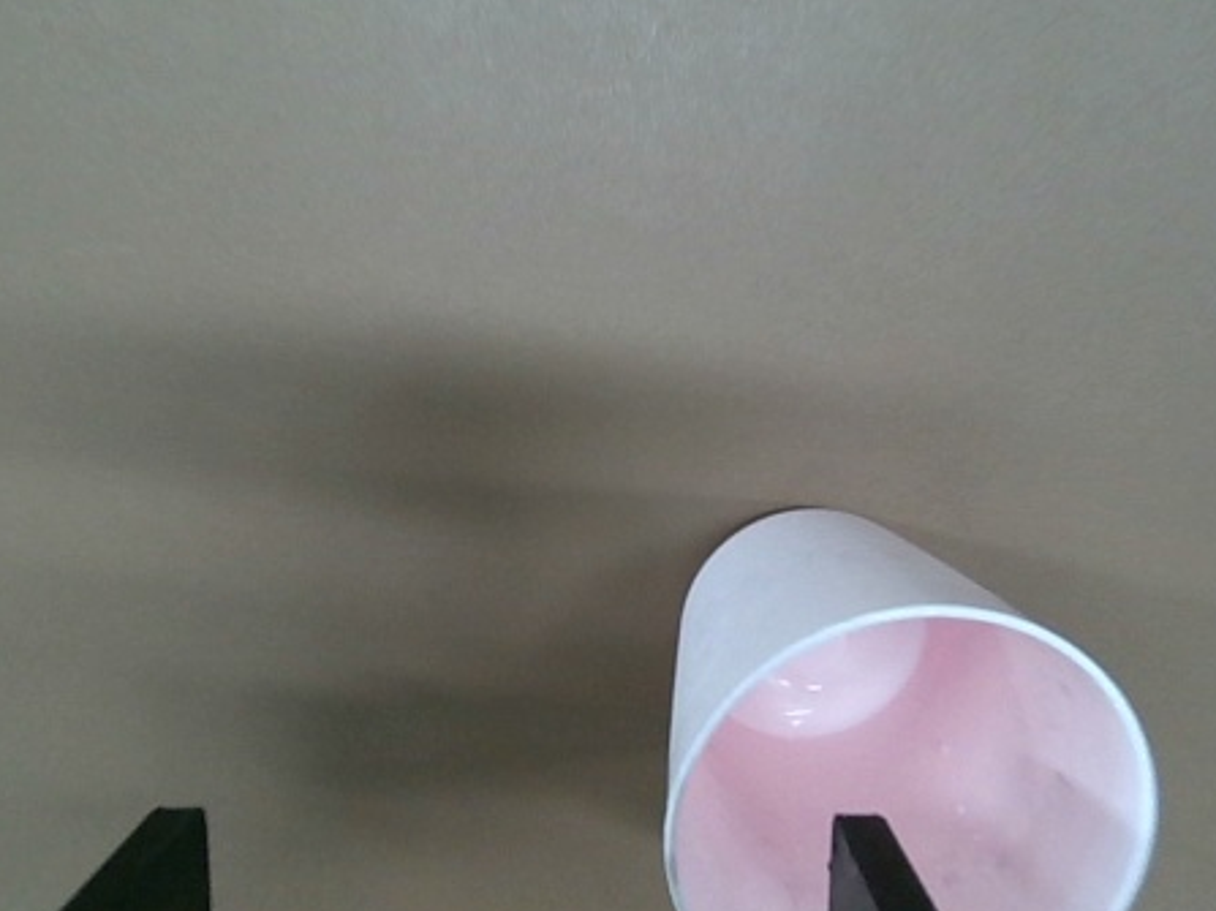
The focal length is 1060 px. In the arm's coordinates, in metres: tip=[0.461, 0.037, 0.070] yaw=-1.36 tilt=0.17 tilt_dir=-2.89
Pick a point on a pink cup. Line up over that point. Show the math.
Pink cup: pixel (858, 678)
Going straight down, the gripper lands at: (541, 624)
Offset right in the picture ~ 0.072 m
Offset up in the picture ~ -0.013 m
Picture right, in the arm's axes = (cos(yaw), sin(yaw)) = (cos(-1.36), sin(-1.36)) = (0.209, -0.978)
Picture up, in the arm's axes = (-sin(yaw), cos(yaw)) = (0.978, 0.209)
Move = offset right * picture right + offset up * picture up = 0.072 * (0.209, -0.978) + (-0.013) * (0.978, 0.209) = (0.002, -0.073) m
New position = tip + move = (0.461, 0.037) + (0.002, -0.073) = (0.463, -0.036) m
Distance to move = sqrt(0.002**2 + (-0.073)**2) = 0.073 m
Lined up already (within 0.02 m)? 0.073 >= 0.02, so no
